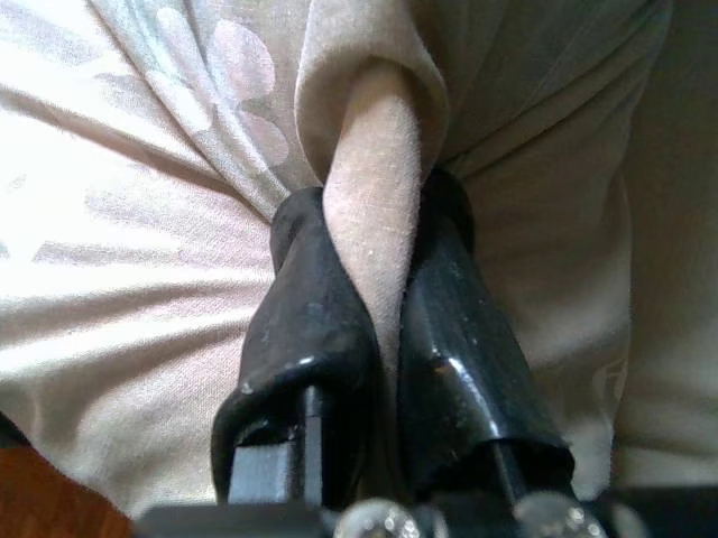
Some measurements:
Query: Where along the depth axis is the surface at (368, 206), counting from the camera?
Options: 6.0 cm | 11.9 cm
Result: 6.0 cm
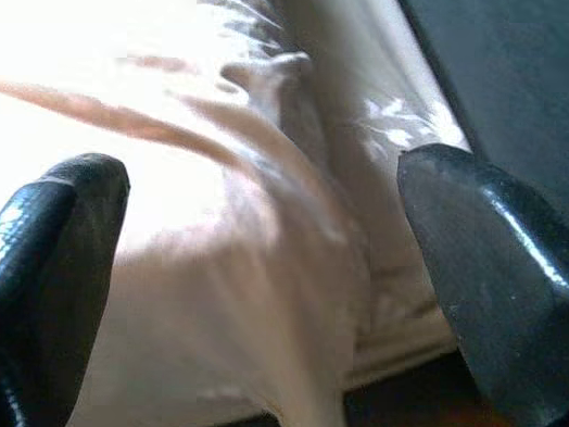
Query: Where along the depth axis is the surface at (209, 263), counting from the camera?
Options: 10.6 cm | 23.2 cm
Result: 23.2 cm
